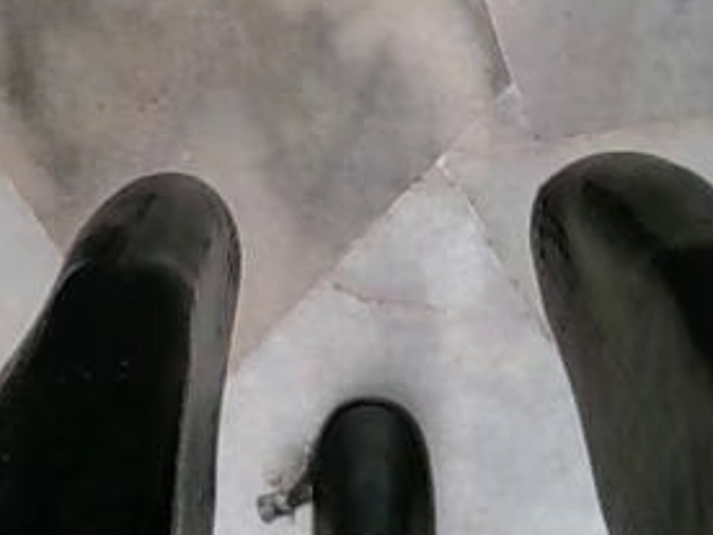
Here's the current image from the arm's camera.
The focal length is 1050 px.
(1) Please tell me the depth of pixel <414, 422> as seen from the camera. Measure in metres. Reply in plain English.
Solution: Measured from the camera, pixel <414, 422> is 0.647m away.
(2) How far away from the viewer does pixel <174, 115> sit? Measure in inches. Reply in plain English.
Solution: The camera is separated from pixel <174, 115> by 25.5in.
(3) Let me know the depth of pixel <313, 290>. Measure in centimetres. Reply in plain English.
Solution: The camera sees pixel <313, 290> at a depth of 64.8cm.
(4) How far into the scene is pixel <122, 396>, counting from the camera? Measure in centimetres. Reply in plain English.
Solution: The camera sees pixel <122, 396> at a depth of 6.4cm.
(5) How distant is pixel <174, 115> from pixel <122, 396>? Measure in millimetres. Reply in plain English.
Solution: The actual distance between pixel <122, 396> and pixel <174, 115> is close to 600mm.
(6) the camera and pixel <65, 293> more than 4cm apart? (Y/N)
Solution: Y.
